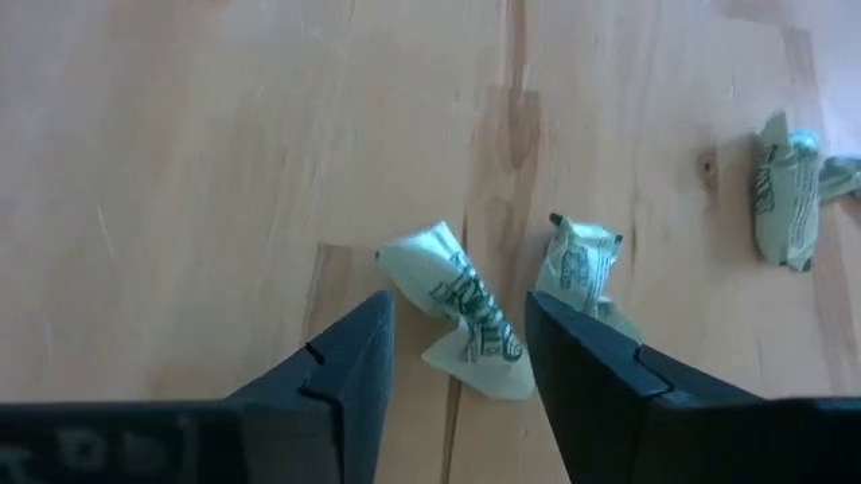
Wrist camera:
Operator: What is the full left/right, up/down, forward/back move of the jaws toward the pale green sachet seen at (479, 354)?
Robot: 0.1 inches right, then 0.5 inches down, then 0.1 inches forward
